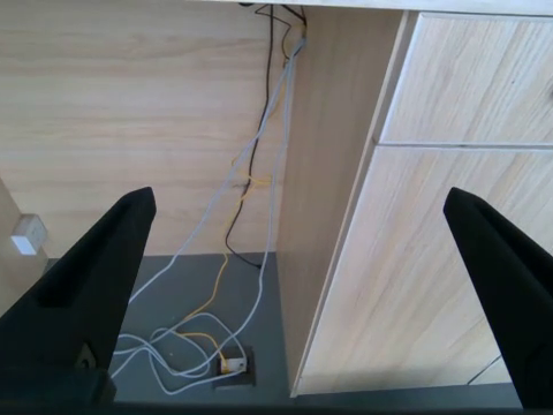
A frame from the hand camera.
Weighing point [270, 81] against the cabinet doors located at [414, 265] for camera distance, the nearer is the cabinet doors located at [414, 265].
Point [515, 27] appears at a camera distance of 321 mm.
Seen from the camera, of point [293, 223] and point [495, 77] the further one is point [293, 223].
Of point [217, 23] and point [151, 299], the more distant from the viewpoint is point [151, 299].
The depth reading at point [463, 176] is 436 mm.
